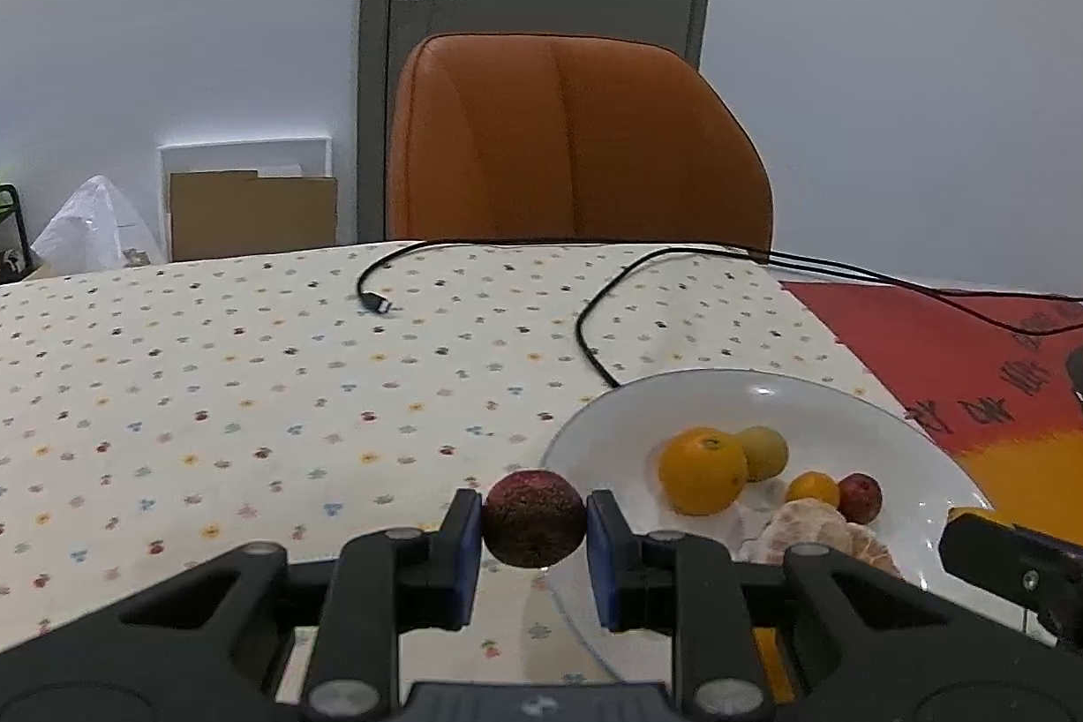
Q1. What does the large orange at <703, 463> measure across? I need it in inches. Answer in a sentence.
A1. The breadth of the large orange at <703, 463> is about 1.5 inches.

